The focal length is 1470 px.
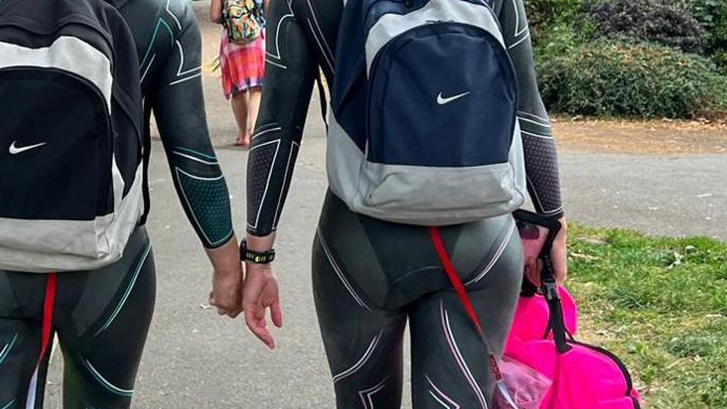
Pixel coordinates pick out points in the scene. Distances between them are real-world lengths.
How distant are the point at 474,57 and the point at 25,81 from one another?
38.6 inches

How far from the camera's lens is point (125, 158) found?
3226mm

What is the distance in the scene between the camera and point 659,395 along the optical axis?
597cm

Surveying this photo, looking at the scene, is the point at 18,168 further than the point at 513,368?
No

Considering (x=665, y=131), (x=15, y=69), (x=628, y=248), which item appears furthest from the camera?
(x=665, y=131)

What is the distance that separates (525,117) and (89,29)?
1.12 metres

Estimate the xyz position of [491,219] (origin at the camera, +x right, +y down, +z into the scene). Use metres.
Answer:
(0.29, 0.03, 3.40)

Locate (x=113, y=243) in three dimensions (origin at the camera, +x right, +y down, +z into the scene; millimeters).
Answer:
(-543, 86, 3179)

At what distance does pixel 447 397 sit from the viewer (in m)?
3.42

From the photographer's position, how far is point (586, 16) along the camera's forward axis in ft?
65.5

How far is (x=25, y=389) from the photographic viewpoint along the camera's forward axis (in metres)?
3.32

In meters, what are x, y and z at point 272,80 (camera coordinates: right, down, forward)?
(-0.22, -0.30, 3.55)

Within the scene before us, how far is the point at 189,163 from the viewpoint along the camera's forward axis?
349 centimetres

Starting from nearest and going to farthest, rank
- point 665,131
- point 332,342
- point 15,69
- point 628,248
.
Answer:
point 15,69
point 332,342
point 628,248
point 665,131

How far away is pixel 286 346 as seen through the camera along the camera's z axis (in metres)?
6.97

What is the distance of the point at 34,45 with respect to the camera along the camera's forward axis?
3.06m

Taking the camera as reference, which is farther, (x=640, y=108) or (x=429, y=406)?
(x=640, y=108)

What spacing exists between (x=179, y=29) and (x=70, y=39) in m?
0.36

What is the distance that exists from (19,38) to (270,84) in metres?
0.70

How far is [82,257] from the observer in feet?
10.3

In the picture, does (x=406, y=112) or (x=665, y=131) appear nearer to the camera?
(x=406, y=112)

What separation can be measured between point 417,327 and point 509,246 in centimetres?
29

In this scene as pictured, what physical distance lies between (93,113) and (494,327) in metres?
1.06
